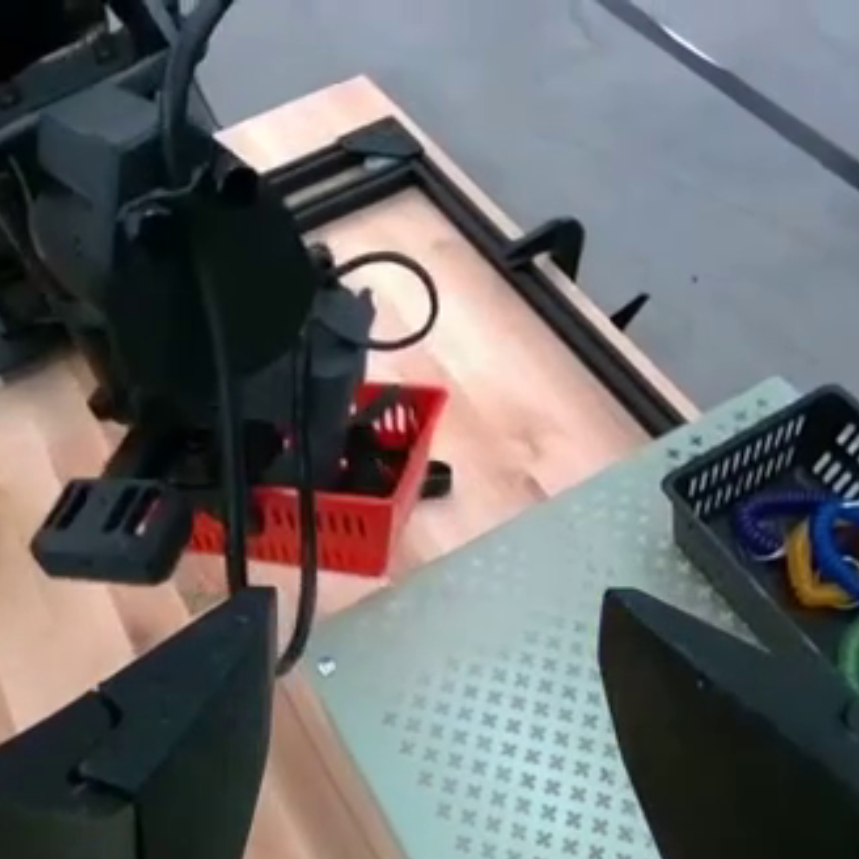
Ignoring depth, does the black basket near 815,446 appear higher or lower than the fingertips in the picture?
In the picture, the black basket near 815,446 appears higher than the fingertips.
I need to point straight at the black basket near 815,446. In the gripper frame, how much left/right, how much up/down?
The alignment correction needed for the black basket near 815,446 in the tool frame is 22.5 cm to the right and 8.4 cm down.
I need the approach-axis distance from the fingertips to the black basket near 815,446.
32.0 cm from the fingertips.
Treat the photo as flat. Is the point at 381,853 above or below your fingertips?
In the photo, the point at 381,853 is below the fingertips.
